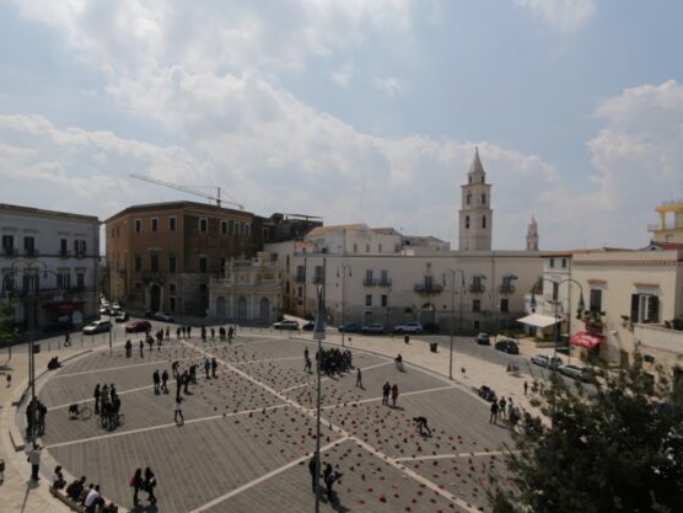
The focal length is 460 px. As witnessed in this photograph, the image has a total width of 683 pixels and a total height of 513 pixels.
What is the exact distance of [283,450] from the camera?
17740 millimetres

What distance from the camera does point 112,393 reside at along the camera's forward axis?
20.2 metres

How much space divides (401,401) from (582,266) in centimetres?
2117

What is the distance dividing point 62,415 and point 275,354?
16996 mm

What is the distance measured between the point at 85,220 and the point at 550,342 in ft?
160

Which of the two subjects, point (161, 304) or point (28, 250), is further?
point (161, 304)

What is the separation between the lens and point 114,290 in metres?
66.6

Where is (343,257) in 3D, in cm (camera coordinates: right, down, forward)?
(8, 24, 5153)

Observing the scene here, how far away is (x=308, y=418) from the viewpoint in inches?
842

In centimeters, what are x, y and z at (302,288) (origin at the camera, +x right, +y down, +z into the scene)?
(-481, 398, 5519)

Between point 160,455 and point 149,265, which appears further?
point 149,265

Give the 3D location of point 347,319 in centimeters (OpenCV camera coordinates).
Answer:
(51, 711, 5107)

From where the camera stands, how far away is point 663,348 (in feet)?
89.5

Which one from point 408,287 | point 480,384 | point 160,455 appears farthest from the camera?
point 408,287

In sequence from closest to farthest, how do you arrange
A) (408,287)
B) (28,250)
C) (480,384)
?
(480,384) → (28,250) → (408,287)

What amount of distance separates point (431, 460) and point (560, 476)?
997 cm

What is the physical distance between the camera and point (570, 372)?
100 feet

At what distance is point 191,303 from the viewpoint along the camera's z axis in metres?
56.0

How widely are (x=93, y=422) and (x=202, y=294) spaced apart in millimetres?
38183

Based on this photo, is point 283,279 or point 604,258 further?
point 283,279

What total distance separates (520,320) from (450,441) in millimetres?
27391

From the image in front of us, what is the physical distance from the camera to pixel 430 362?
35.2 metres

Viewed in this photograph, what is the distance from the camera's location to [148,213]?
58.4 meters
